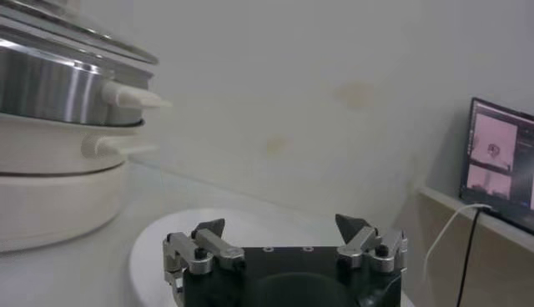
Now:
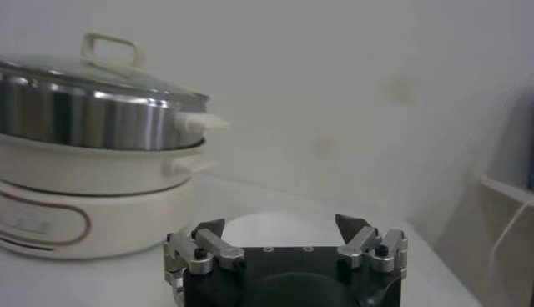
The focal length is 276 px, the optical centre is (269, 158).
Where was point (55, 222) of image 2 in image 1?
out of view
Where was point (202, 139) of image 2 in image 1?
[140, 121]
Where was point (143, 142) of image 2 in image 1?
[62, 111]
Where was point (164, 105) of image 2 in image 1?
[94, 71]
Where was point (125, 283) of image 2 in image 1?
[20, 283]
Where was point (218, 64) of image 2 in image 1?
[171, 49]
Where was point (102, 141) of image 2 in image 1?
[2, 103]
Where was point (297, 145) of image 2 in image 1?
[250, 143]
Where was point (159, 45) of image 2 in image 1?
[106, 20]
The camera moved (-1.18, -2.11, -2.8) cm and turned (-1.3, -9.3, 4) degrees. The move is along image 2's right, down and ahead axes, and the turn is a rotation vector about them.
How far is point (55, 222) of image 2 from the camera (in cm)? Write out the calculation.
Match in image 1: out of view, so can't triangulate
Depth ≈ 31.2 cm
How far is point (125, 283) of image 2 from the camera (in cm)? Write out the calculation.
Match in image 1: (20, 283)
Lens distortion: small
With the camera's turn undone = (20, 283) rotated by (1.3, 9.3, -4) degrees = (101, 275)
Parallax in x = 101 − 125 = -24 px
Pixels from centre = 101 − 269 = -168 px
Depth = (focal length × move right − pixels from centre × move ahead) / parallax = (276 × (-1.18) − (-168) × (-2.8)) / (-24) = (-325.68 − 470.4) / (-24) = -796.08 / (-24) = 33.2 cm
